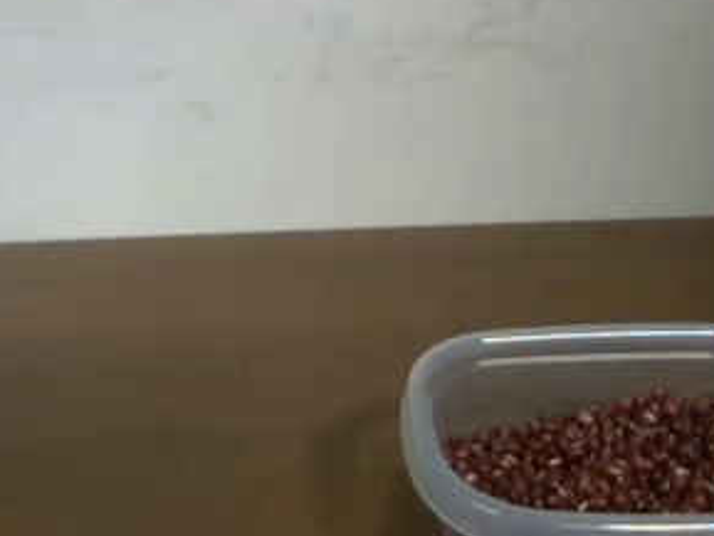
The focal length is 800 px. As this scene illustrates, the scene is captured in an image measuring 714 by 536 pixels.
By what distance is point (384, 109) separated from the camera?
1.935 ft

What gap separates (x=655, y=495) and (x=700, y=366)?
6.8cm

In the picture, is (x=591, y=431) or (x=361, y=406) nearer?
(x=591, y=431)

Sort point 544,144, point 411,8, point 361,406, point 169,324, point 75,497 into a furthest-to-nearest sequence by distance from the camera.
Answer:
point 544,144
point 411,8
point 169,324
point 361,406
point 75,497

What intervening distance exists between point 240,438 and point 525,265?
260 millimetres

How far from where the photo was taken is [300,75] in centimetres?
57.6

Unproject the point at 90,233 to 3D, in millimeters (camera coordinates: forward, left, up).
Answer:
(620, 212, 28)

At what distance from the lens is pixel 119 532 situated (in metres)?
0.33

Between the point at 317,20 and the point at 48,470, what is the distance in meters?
0.35

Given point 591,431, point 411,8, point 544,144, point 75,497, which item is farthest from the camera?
point 544,144

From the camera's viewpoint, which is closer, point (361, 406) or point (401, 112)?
point (361, 406)

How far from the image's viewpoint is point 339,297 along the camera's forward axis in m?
0.53

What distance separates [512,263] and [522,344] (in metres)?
0.24

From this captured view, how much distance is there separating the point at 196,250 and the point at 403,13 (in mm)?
222

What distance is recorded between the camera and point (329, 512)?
347mm

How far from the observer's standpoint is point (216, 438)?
0.39 meters

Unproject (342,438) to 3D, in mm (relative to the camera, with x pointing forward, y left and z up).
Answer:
(395, 8, -85)

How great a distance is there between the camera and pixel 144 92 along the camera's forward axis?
57.5cm

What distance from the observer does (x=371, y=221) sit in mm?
627

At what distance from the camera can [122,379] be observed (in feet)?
1.45

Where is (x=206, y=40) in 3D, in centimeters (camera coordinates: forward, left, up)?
(56.2, 10.6, 15.8)

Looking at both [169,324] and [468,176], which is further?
[468,176]

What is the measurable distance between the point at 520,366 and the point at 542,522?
10.2 centimetres
